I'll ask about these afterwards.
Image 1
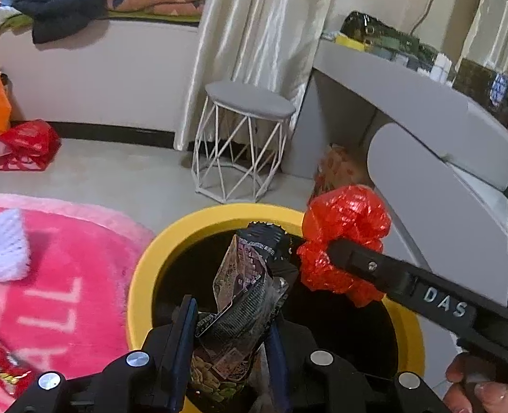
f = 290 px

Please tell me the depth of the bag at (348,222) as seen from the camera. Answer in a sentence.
From where the picture was taken, the bag at (348,222) is about 17.3cm away.
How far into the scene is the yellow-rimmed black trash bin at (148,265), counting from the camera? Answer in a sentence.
In camera coordinates, the yellow-rimmed black trash bin at (148,265) has a depth of 21.6cm.
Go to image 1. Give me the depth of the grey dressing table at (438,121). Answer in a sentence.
From the lens, the grey dressing table at (438,121) is about 50.8cm away.
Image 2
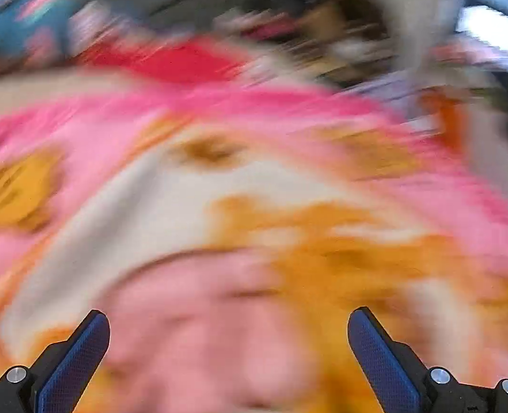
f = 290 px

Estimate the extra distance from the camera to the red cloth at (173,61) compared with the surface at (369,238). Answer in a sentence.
The difference in camera distance, the red cloth at (173,61) minus the surface at (369,238), is 43.6cm.
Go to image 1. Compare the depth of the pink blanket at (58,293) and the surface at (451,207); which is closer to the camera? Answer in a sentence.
Depth-wise, of the pink blanket at (58,293) and the surface at (451,207), the nearer is the pink blanket at (58,293).
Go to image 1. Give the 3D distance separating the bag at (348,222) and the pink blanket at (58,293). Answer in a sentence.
The distance of the bag at (348,222) from the pink blanket at (58,293) is about 22.2cm.
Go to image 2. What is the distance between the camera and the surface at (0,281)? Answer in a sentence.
The camera sees the surface at (0,281) at a depth of 15.3cm.
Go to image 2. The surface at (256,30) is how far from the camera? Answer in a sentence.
From the lens, the surface at (256,30) is about 132.1cm away.
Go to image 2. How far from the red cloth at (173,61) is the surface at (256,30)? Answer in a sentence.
The distance separating the surface at (256,30) and the red cloth at (173,61) is roughly 84.4cm.
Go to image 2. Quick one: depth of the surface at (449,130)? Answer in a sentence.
The camera sees the surface at (449,130) at a depth of 118.3cm.
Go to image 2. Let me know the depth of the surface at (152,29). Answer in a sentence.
Measured from the camera, the surface at (152,29) is 105.5cm away.
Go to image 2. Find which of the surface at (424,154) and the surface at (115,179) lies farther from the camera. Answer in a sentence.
Comparing how far the surface at (424,154) and the surface at (115,179) are from the camera, the farther is the surface at (424,154).
